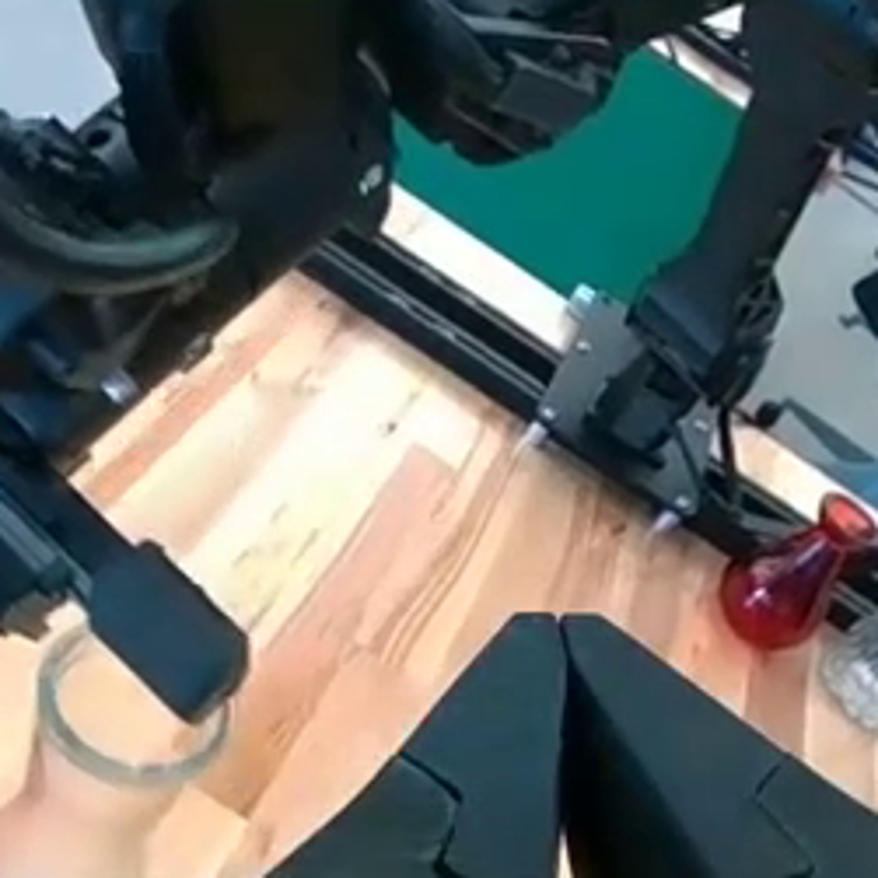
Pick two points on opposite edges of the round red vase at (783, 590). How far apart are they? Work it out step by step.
Real size ≈ 11.0 cm
Edge pixels: (731, 627), (877, 525)
Size in pixels = √((877 − 731)² + (627 − 525)²) = 178 px
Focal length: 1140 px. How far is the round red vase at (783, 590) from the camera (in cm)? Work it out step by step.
Depth = focal length × real size ÷ size in pixels = 1140 × 11.0 ÷ 178 = 70.4 cm
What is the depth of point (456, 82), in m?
0.254
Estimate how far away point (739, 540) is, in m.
0.776
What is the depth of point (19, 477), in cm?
24.1
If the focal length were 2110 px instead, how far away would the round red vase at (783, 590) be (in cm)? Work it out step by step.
Depth = focal length × real size ÷ size in pixels = 2110 × 11.0 ÷ 178 = 130.4 cm
